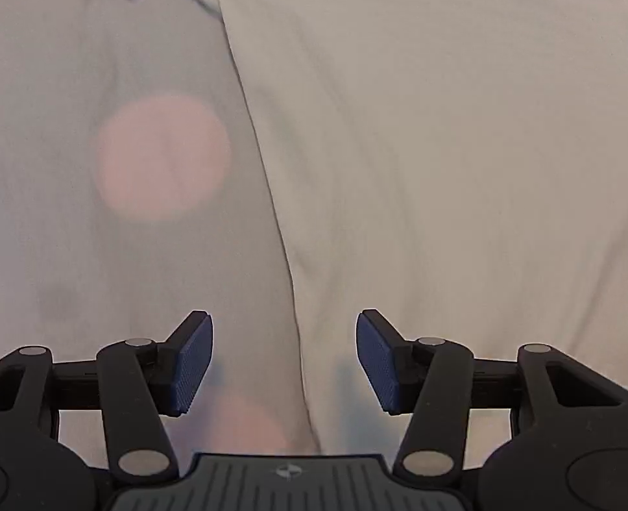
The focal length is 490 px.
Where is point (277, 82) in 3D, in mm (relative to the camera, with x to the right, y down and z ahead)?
(-20, -98, 261)

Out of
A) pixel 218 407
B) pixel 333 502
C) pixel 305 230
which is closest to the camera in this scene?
pixel 333 502

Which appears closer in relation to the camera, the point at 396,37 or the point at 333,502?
the point at 333,502

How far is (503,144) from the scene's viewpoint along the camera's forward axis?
28.2 centimetres

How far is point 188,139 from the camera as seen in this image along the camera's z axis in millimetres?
241

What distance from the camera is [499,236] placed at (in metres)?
0.260

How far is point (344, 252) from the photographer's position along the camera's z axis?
0.239 metres

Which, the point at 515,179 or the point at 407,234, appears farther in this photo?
the point at 515,179

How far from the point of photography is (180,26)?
262 mm

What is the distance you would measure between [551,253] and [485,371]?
0.198 m

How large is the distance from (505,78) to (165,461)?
325 millimetres

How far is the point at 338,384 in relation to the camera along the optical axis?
8.73 inches

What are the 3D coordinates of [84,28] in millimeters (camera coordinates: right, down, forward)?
(-139, -136, 247)

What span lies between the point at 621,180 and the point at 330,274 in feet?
0.765

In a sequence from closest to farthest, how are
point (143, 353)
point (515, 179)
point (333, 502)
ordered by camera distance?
1. point (333, 502)
2. point (143, 353)
3. point (515, 179)

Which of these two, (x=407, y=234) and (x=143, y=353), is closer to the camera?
(x=143, y=353)

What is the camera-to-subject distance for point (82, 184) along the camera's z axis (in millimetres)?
221

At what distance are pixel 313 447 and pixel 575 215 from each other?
0.692 feet

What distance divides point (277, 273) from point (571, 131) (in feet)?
0.766

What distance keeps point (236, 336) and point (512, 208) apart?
173mm

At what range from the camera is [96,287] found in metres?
0.210

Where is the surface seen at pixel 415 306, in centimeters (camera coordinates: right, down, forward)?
(5.0, 2.5, 23.6)

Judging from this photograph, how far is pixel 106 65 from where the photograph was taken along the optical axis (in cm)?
24.3
